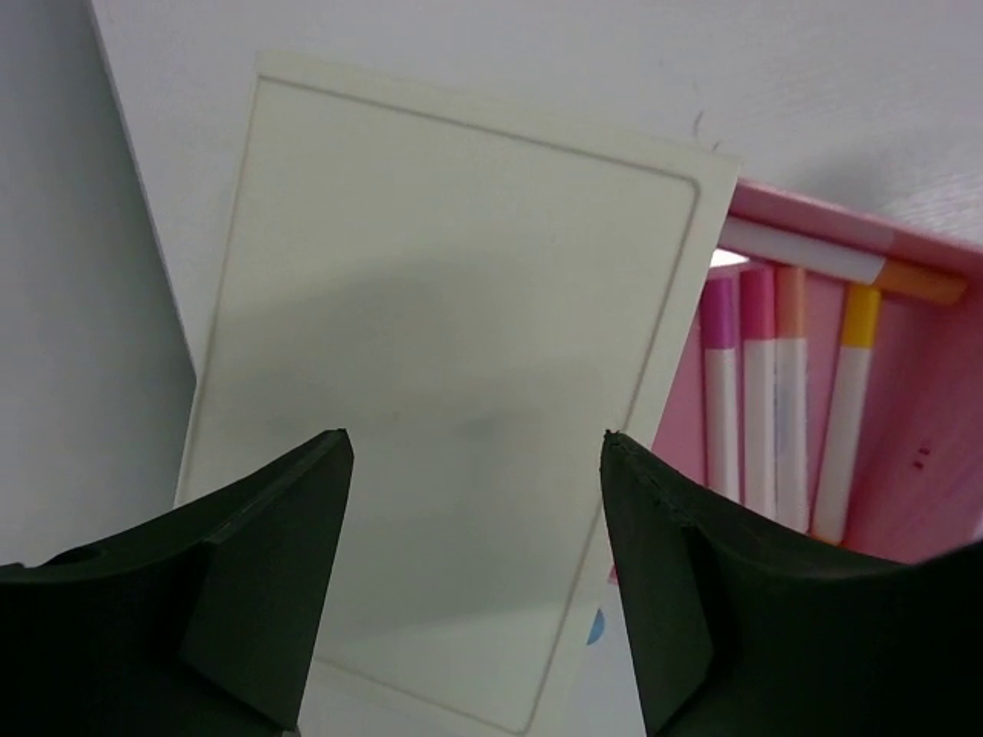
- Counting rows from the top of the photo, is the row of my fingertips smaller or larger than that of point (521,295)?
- larger
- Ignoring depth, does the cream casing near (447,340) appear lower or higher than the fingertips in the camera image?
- higher
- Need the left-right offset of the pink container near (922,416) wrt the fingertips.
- 0.177 meters to the right
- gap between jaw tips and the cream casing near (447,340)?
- approx. 0.070 meters
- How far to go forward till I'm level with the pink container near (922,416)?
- approx. 0.055 meters
